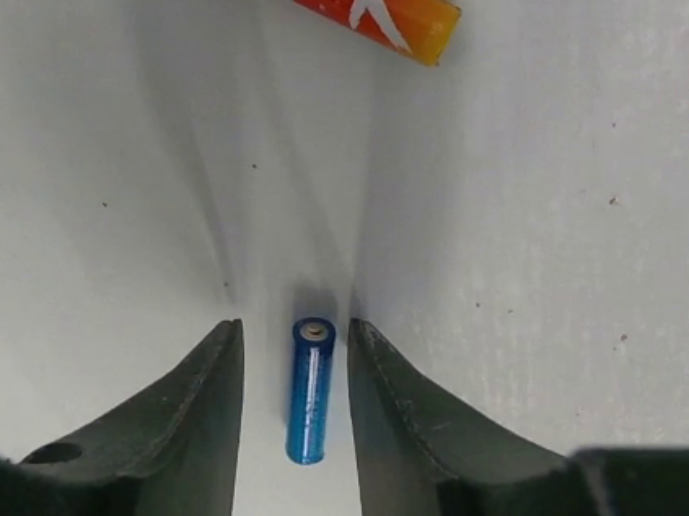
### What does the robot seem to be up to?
It seems to be lining up its gripper to pick up or put down a small blue battery.

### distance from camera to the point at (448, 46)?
Approximately 0.112 m.

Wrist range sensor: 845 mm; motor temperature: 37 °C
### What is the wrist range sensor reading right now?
845 mm

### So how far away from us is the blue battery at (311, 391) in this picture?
Approximately 0.153 m.

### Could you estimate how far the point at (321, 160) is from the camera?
Approximately 0.128 m.

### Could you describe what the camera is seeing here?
Two dark gripper fingers reach in from the bottom of the view, with a small blue battery standing out between them on a pale, slightly speckled surface. At the top edge, part of an orange and yellow cylinder with a white marking is visible. Soft shadows fall across the surface.

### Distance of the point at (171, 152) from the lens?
Approximately 0.133 m.

